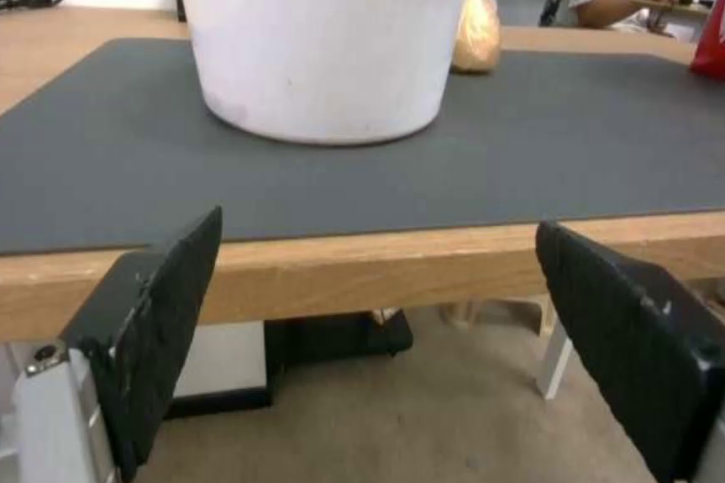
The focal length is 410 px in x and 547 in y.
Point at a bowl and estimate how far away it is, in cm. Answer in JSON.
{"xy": [322, 32], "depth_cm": 24.3}
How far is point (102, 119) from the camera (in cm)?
29.5
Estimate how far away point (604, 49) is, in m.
0.701
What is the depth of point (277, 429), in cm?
107.0
